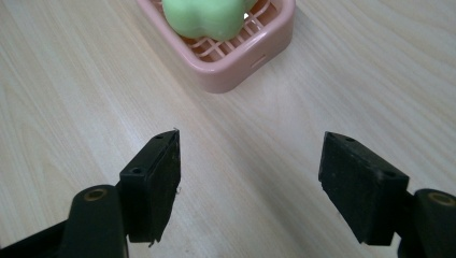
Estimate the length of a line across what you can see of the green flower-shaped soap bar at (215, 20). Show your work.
True size ~ 4.8 cm
Edges: (167, 20), (243, 20)
Apparent size = 243 - 167 = 76 px
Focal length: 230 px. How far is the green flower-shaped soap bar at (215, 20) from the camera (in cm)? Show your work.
Depth = focal length * true size / apparent size = 230 * 4.8 / 76 = 14.5 cm
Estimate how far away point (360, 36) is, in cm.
17.1
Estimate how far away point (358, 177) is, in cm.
7.5
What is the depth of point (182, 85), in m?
0.183
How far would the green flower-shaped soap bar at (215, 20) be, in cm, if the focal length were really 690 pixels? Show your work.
Depth = focal length * true size / apparent size = 690 * 4.8 / 76 = 43.6 cm
